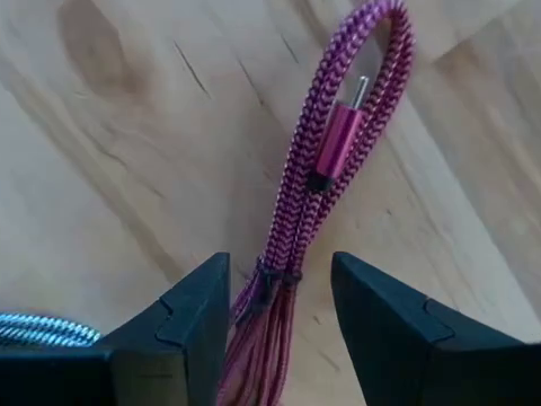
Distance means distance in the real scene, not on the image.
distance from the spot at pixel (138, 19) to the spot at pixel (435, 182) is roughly 100 millimeters
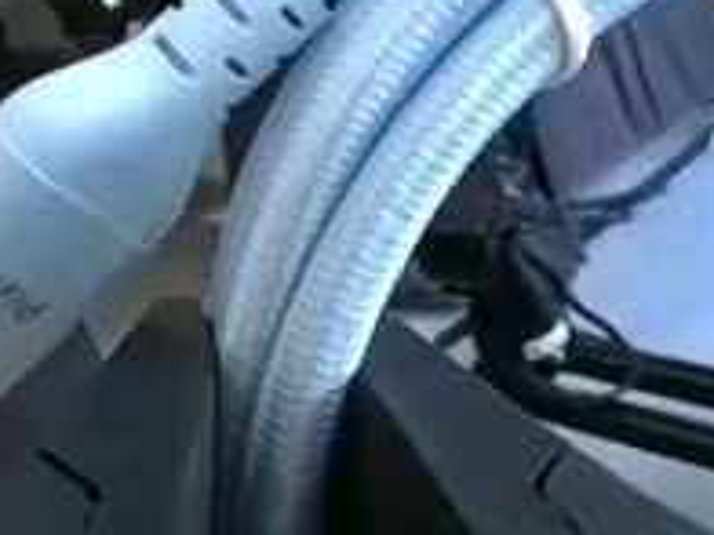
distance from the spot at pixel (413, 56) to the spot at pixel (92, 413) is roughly 37 millimeters
